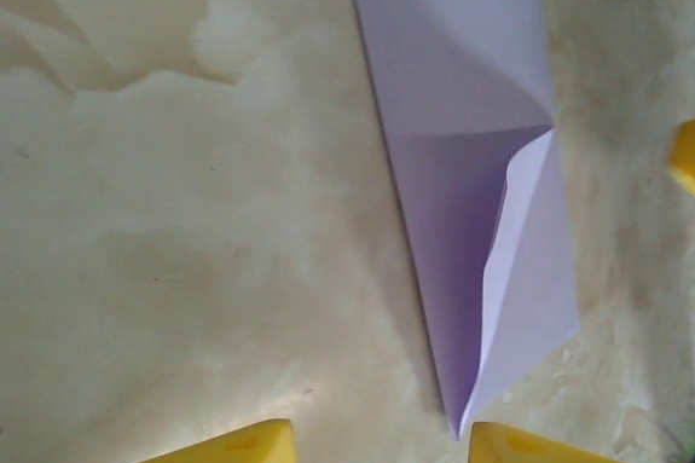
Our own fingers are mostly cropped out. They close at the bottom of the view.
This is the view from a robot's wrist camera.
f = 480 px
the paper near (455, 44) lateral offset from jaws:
24 millimeters to the right
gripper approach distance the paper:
109 millimeters
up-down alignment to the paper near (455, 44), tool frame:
71 millimeters up
